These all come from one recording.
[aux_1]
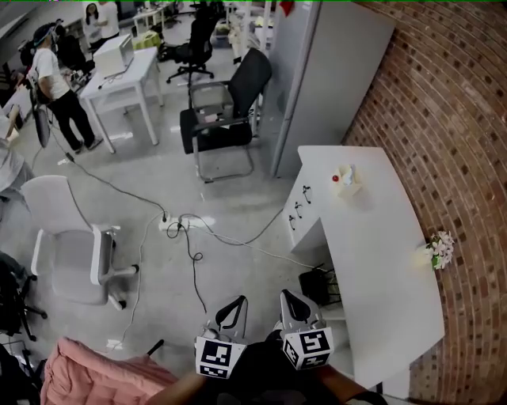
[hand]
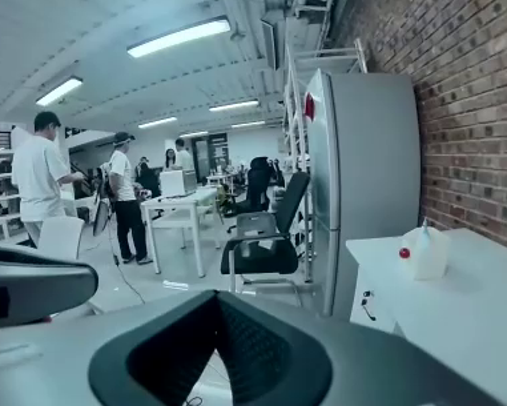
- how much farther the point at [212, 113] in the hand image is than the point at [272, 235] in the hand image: 293 cm.
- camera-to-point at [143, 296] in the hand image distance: 156 cm.
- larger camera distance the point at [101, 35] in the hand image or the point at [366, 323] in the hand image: The point at [101, 35] in the hand image.
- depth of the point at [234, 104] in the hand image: 407 cm.
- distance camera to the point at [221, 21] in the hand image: 149 cm.
